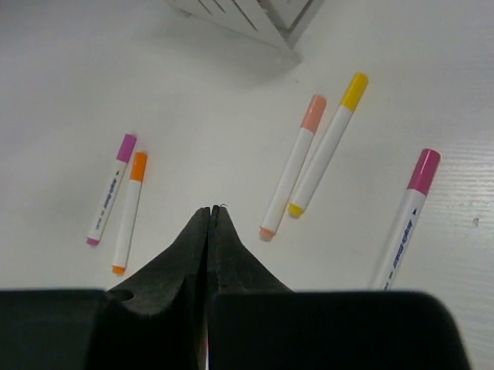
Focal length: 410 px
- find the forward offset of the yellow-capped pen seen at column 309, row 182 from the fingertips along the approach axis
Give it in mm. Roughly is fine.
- about 110 millimeters
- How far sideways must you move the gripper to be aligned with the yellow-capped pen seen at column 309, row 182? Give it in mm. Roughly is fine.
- right 69 millimeters
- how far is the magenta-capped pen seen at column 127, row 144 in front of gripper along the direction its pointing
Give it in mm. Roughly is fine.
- about 217 millimeters
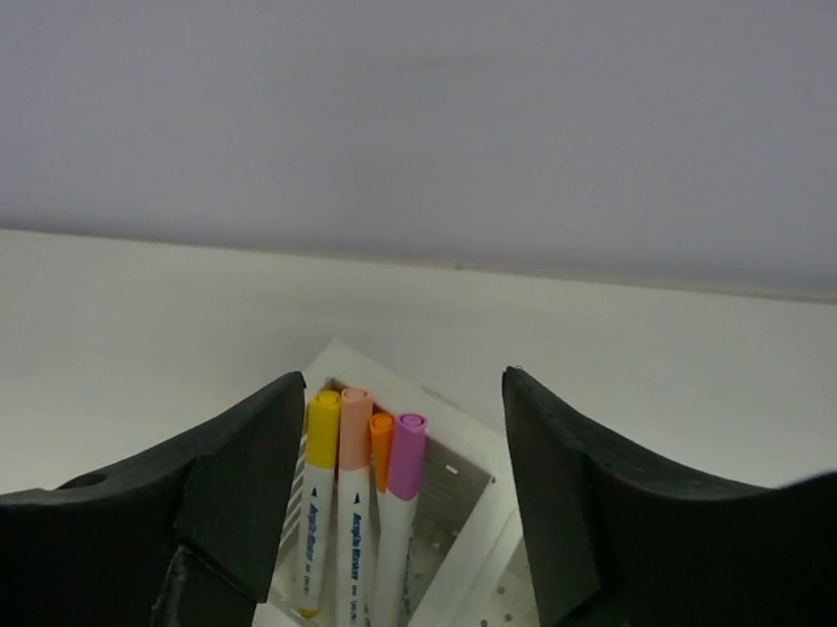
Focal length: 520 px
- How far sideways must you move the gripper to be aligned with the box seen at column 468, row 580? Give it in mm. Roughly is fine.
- right 20 millimeters
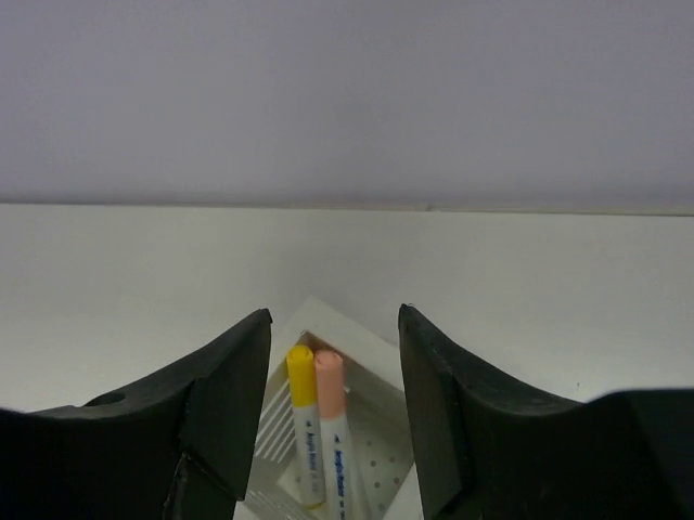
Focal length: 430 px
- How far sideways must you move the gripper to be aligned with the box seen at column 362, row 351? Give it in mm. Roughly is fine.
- right 12 millimeters
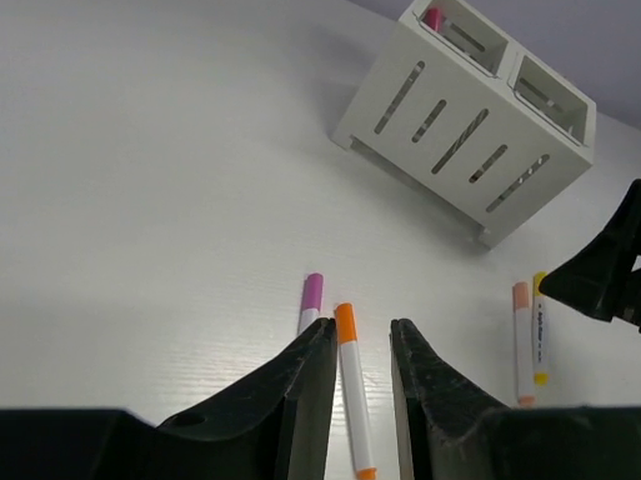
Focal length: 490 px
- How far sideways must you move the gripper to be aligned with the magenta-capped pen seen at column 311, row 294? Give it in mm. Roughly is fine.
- left 43 millimeters
